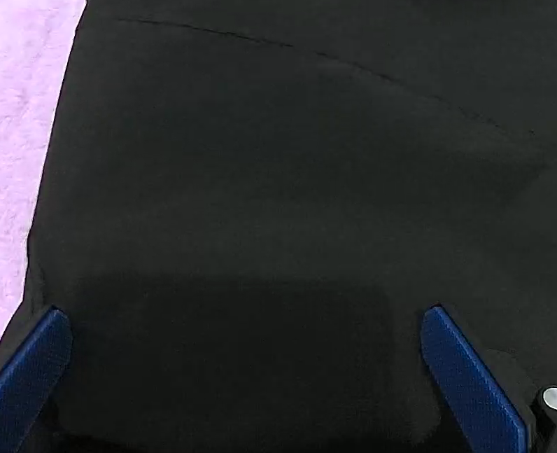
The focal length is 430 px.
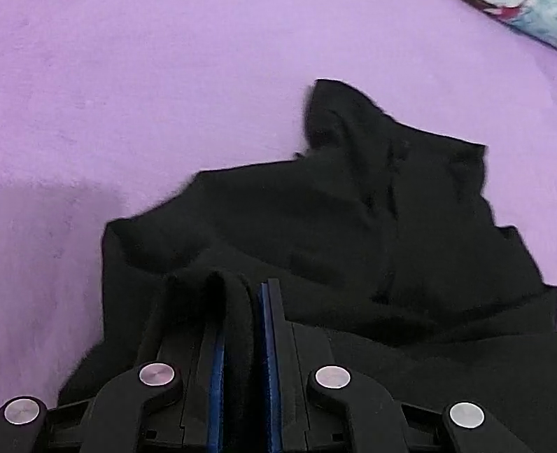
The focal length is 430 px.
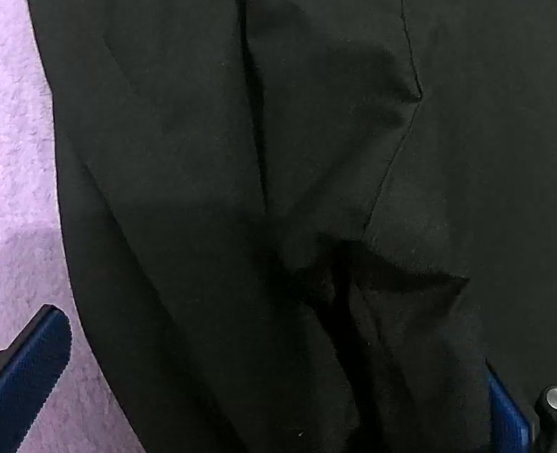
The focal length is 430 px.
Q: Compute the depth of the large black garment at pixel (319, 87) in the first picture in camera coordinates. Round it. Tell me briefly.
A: Approximately 15 centimetres.
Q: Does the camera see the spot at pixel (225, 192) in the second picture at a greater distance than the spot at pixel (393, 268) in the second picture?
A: no
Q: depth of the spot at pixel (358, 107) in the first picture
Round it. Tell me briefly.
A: I'd estimate 15 centimetres.
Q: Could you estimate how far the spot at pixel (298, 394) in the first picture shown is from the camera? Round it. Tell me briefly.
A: It's about 12 centimetres away.
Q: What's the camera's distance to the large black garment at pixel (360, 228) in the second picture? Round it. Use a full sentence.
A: The camera is 31 centimetres from the large black garment at pixel (360, 228) in the second picture.
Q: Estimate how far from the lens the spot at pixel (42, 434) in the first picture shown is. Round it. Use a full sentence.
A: The camera is 10 centimetres from the spot at pixel (42, 434) in the first picture shown.
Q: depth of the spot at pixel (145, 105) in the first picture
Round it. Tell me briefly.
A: Approximately 14 centimetres.
